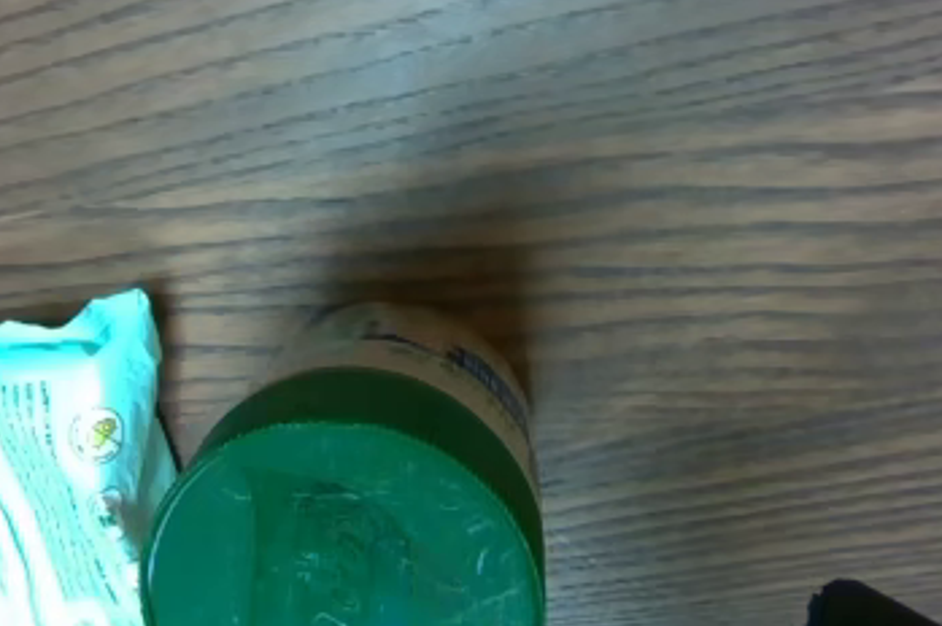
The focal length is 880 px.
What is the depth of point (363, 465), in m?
0.129
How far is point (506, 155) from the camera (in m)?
0.201
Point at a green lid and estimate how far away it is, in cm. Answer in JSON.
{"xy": [346, 603], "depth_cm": 13.3}
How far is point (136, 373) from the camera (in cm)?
20.4
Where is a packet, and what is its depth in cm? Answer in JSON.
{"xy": [9, 408], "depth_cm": 19.9}
